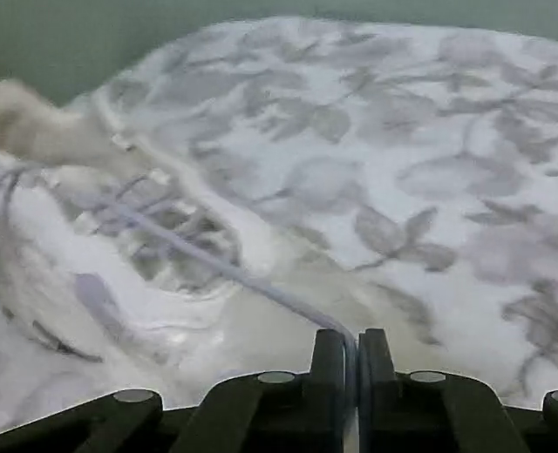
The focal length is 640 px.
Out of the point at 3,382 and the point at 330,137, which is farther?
the point at 330,137

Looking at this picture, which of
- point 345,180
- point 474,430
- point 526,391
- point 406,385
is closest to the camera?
point 474,430

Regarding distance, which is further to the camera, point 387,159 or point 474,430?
point 387,159

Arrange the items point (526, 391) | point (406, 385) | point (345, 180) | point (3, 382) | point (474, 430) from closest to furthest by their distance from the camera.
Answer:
point (474, 430) < point (406, 385) < point (526, 391) < point (3, 382) < point (345, 180)

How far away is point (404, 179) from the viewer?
35.8 cm

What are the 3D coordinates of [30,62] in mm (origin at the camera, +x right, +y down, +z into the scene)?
(-241, -154, 581)

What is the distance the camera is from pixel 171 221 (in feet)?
0.733

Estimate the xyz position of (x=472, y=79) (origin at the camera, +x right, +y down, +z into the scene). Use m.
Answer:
(0.137, -0.105, 0.445)

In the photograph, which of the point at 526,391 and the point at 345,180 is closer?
the point at 526,391

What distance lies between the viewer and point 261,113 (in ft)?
1.552

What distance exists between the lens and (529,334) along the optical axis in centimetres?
24.4

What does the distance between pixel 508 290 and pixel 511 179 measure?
3.50 inches

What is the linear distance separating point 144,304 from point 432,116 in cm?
27.0

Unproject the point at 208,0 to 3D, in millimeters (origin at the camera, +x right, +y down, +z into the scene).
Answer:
(-78, -240, 667)

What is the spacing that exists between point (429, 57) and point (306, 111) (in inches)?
4.57

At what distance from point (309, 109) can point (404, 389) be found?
0.372 meters

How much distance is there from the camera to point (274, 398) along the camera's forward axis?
0.325 feet

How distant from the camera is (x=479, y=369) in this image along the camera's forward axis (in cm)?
23.7

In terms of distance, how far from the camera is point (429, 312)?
268 mm

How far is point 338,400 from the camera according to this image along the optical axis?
0.339ft

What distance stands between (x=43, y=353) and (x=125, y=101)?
0.307 m

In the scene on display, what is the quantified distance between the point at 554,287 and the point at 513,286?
0.058 ft

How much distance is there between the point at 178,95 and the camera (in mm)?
538
